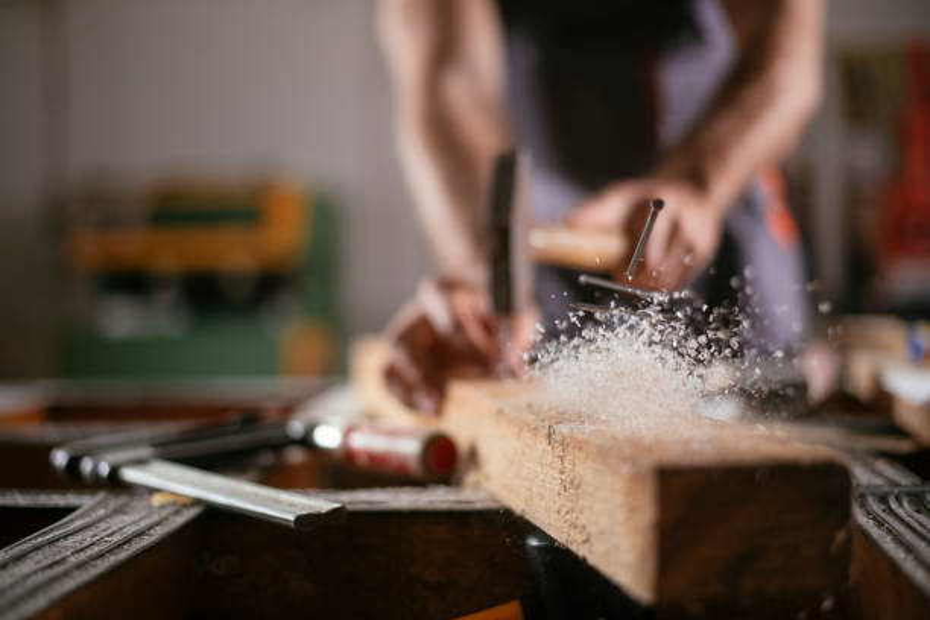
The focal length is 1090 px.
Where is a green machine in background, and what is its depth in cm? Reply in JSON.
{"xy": [204, 283], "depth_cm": 308.8}
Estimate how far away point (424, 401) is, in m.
0.816
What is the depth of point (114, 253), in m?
2.921
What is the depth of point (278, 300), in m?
3.164
